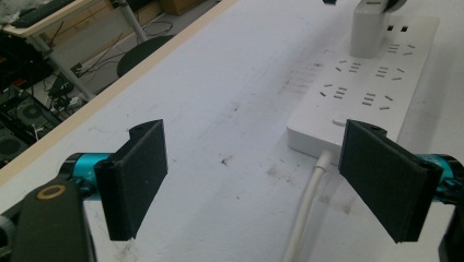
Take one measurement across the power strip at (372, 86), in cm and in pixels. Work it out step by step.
Real span: about 8.4 cm
Edge pixels: (324, 69), (409, 100)
Apparent span = sqrt((409 - 324)^2 + (100 - 69)^2) = 90 px
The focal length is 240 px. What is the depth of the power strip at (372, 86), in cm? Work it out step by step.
Depth = focal length * real span / apparent span = 240 * 8.4 / 90 = 22.4 cm
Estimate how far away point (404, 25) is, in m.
0.27
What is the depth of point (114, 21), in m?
1.62
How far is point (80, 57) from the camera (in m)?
1.55
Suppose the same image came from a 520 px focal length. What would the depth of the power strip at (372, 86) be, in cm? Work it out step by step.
Depth = focal length * real span / apparent span = 520 * 8.4 / 90 = 48.5 cm
